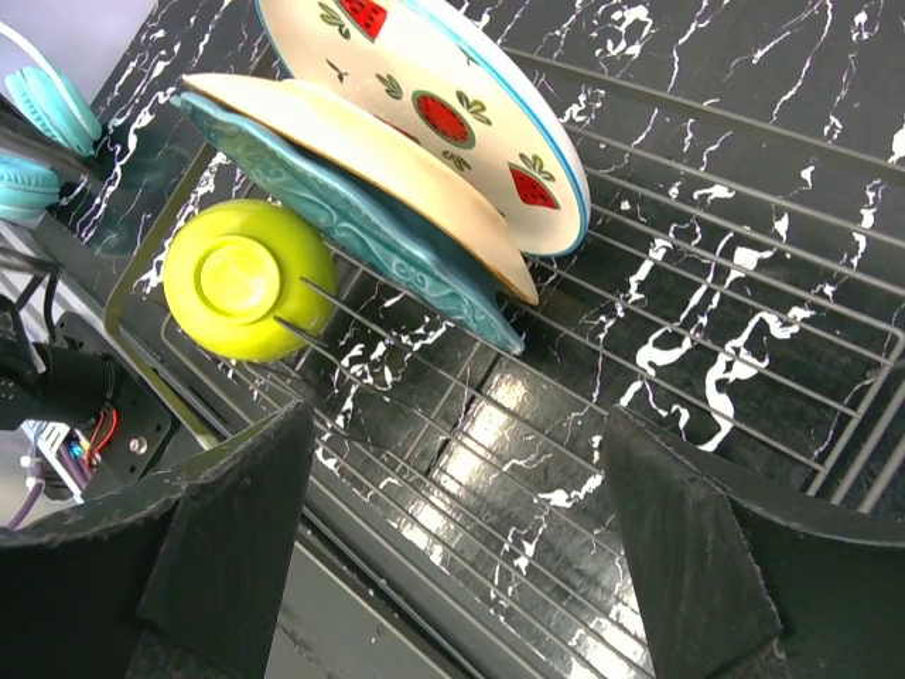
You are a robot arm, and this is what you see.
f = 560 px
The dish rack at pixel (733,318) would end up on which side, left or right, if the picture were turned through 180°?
left

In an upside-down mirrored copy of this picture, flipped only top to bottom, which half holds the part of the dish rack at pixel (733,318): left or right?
right

